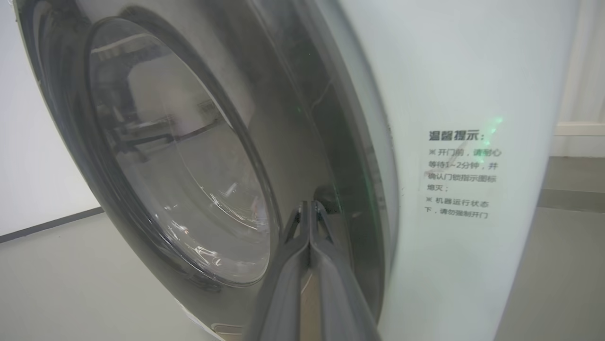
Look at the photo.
Q: Does the point at (515,318) lie farther from the camera than the point at (553,264)?
A: no
Q: I want to know how far the point at (538,298) is from the point at (553,264). Measure in m.
A: 0.130 metres
Q: Range to the point at (538,298) (m)?
A: 0.479 metres
